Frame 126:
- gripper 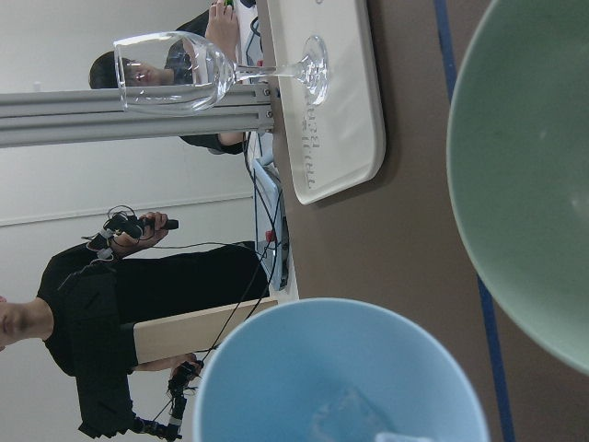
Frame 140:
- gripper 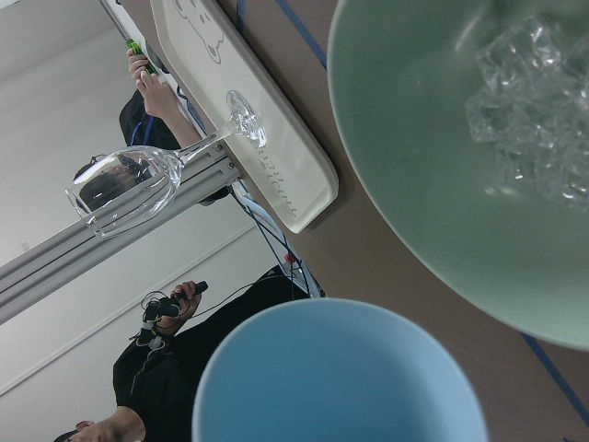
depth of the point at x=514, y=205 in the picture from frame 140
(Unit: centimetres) 18.4 centimeters
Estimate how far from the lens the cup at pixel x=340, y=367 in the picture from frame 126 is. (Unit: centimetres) 18.3 centimeters
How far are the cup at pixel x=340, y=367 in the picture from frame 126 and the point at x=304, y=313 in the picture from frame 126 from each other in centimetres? 3.0 centimeters
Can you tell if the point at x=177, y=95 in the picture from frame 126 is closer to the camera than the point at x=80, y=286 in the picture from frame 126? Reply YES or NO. YES
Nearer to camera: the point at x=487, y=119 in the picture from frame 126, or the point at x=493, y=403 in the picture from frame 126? the point at x=487, y=119 in the picture from frame 126
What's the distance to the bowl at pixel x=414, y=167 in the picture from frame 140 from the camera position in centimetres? 19.7 centimeters
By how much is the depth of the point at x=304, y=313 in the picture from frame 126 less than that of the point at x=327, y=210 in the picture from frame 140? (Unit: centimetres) 26.0 centimeters
